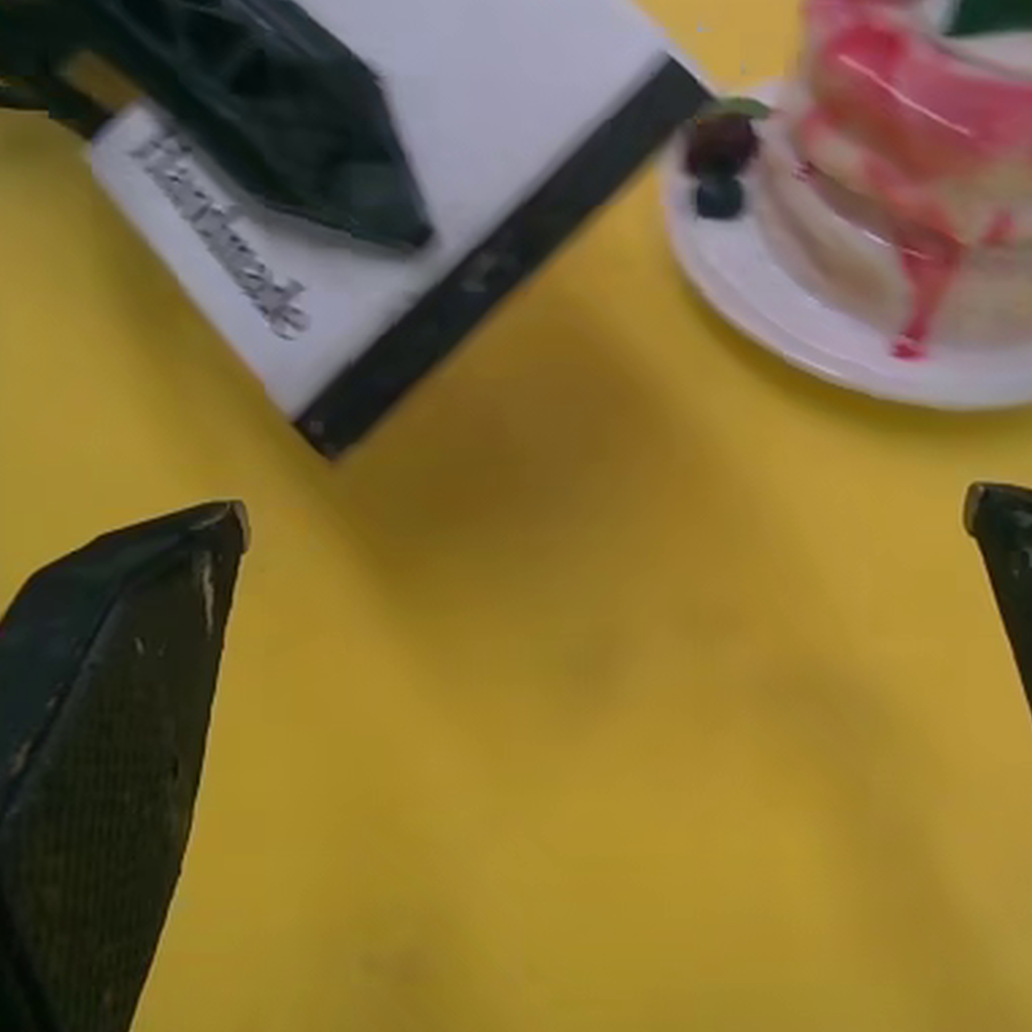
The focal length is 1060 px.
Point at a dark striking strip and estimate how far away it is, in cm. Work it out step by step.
Position in the image: (406, 352)
Edge pixels: (313, 441), (693, 76)
Apparent size = sqrt((693 - 313)**2 + (441 - 76)**2) = 527 px
Actual size ~ 8.1 cm
Distance from the camera = focal length * actual size / apparent size = 1060 * 8.1 / 527 = 16.3 cm
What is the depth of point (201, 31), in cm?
16.1
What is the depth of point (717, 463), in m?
0.223
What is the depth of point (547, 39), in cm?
16.0
